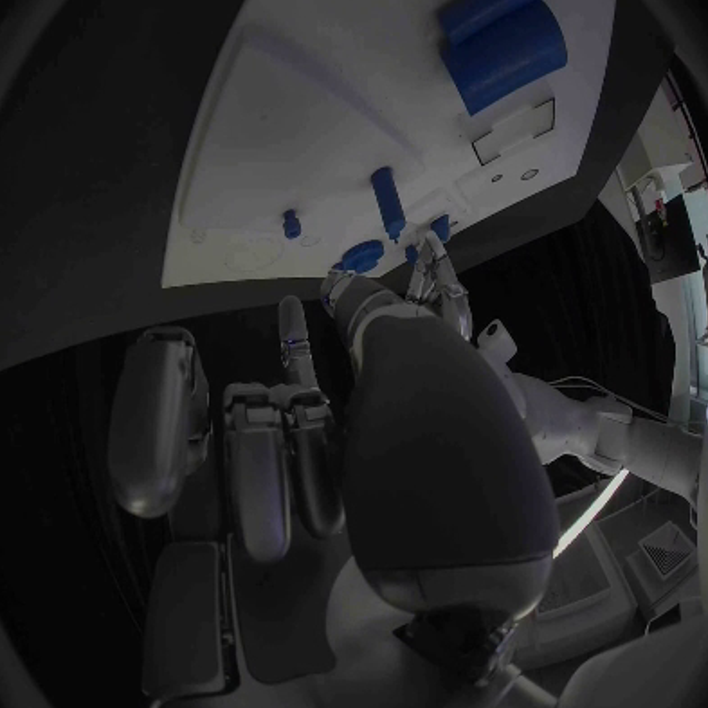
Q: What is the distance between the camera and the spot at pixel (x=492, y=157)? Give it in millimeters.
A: About 152 mm
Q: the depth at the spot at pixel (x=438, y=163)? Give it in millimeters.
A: About 180 mm
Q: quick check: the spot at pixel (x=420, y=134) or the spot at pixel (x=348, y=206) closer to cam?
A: The spot at pixel (x=420, y=134)
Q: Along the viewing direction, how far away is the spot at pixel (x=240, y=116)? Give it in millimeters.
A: About 79 mm
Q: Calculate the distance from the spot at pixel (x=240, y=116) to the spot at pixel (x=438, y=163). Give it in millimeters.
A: About 168 mm
